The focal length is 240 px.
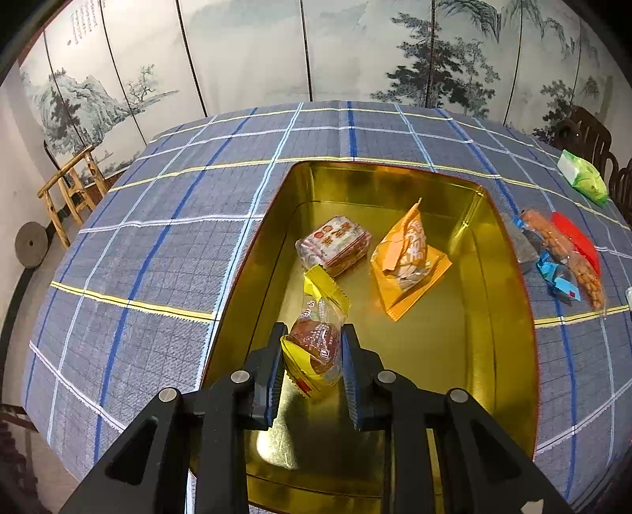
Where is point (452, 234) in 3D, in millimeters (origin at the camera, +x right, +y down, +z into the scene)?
(128, -32, 200)

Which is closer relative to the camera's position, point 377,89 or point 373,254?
point 373,254

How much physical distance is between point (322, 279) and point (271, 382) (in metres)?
0.07

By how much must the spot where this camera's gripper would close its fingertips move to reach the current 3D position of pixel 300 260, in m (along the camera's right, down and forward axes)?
(-0.011, -0.042, 0.065)

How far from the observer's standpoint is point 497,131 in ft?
1.22

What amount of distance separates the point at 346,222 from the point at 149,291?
18.7cm

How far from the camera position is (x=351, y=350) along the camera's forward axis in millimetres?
92

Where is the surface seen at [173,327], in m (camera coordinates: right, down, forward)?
(-0.112, 0.046, 0.168)

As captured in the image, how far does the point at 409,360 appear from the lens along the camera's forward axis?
14.3cm

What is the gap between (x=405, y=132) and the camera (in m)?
0.33

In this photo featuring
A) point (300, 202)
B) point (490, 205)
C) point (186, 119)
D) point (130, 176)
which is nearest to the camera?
point (490, 205)

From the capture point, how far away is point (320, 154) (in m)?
0.29

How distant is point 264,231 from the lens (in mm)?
155

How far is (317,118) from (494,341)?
422 mm

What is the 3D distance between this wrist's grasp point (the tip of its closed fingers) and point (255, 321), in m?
0.05

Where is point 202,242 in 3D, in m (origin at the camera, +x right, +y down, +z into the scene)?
(-0.108, -0.025, 0.218)

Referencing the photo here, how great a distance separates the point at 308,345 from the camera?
99 millimetres

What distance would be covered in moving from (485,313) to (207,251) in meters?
0.24

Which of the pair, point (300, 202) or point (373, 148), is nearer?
point (300, 202)

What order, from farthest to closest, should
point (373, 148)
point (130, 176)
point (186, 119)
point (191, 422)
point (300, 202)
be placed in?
point (186, 119) → point (130, 176) → point (373, 148) → point (300, 202) → point (191, 422)

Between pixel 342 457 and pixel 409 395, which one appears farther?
pixel 342 457

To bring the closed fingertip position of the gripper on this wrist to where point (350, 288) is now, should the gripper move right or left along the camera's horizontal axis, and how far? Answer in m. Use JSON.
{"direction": "right", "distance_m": 0.027}

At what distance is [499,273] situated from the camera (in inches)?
5.63

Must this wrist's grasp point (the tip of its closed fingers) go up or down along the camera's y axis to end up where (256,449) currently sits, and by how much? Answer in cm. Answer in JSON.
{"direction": "down", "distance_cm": 7.6}

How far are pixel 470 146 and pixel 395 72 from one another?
2.277 feet

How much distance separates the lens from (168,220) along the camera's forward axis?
0.25 meters

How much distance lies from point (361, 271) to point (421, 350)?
0.07 m
